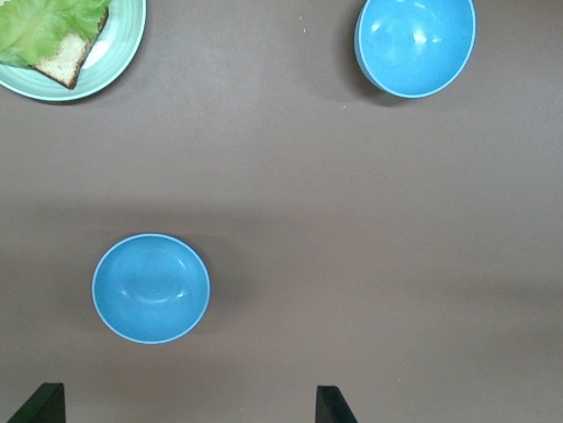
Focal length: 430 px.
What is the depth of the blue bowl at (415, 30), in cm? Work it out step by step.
Actual span ≈ 12.9 cm
Edge pixels: (364, 5), (467, 56)
Span in pixels = √((467 − 364)² + (56 − 5)²) = 115 px
Depth = focal length × actual span ÷ span in pixels = 430 × 12.9 ÷ 115 = 48.2 cm
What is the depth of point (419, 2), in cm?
48.0
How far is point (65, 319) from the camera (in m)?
0.54
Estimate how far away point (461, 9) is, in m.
0.47
